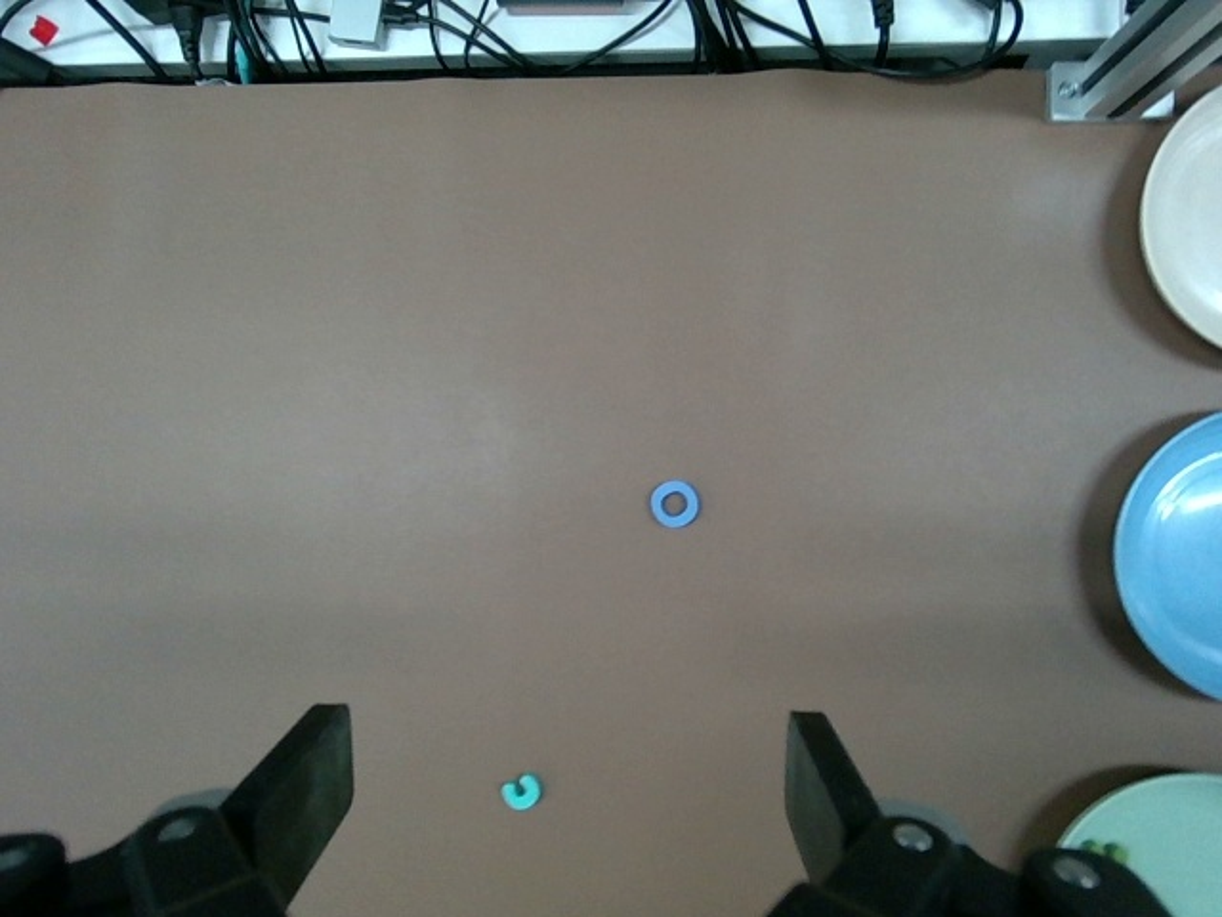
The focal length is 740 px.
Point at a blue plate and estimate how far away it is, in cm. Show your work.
Pixel: (1169, 530)
Edges: (1167, 442), (1167, 667)
Size in pixels = 667 - 442 = 225 px
Actual size ~ 15.1 cm
Distance from the camera = focal length * actual size / size in pixels = 740 * 15.1 / 225 = 49.7 cm
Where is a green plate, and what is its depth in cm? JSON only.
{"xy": [1159, 826], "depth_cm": 49.2}
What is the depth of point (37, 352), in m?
0.572
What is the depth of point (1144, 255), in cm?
51.1
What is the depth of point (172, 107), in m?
0.571
